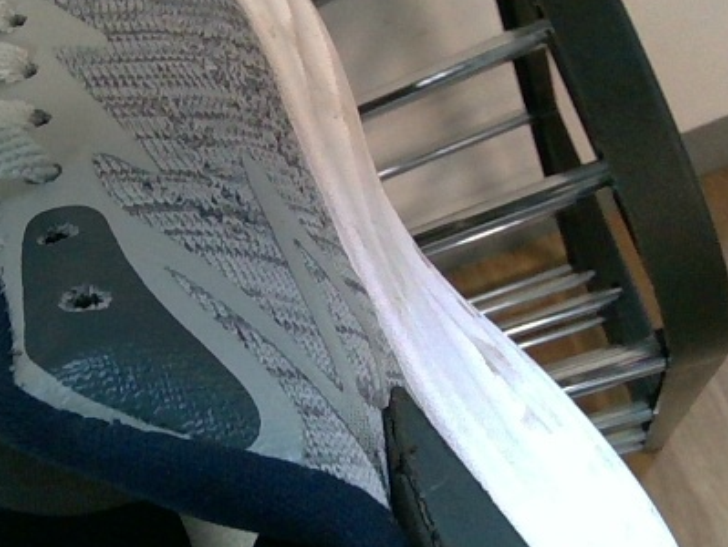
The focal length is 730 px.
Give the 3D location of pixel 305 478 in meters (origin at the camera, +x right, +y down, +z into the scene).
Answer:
(-0.006, 0.019, 0.068)

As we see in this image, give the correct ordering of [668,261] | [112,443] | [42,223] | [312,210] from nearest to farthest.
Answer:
[112,443] → [42,223] → [312,210] → [668,261]

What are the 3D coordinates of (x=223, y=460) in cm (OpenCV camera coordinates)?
(-1.3, 1.7, 6.6)

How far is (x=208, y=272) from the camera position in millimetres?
84

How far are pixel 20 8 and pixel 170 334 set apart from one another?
0.260 ft

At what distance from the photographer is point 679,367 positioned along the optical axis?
0.212m

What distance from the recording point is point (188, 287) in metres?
0.081

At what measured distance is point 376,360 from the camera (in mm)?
94

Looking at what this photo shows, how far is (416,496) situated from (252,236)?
39mm

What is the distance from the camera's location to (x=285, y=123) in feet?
0.387

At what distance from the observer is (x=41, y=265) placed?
8.1 centimetres

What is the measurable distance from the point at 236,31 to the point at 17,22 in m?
0.037

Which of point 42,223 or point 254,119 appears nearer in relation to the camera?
point 42,223

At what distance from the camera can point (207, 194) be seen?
9.6cm

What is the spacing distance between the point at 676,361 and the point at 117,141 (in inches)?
6.57

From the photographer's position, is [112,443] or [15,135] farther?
[15,135]

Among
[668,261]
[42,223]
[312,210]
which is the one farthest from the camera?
[668,261]

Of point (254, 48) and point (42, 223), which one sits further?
point (254, 48)

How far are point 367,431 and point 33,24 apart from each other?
0.088 meters

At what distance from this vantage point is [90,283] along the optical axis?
0.078m

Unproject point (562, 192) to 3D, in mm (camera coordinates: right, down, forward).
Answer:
(56, -23, 210)

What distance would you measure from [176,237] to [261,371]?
2.2cm

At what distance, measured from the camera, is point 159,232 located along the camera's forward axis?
0.087 m
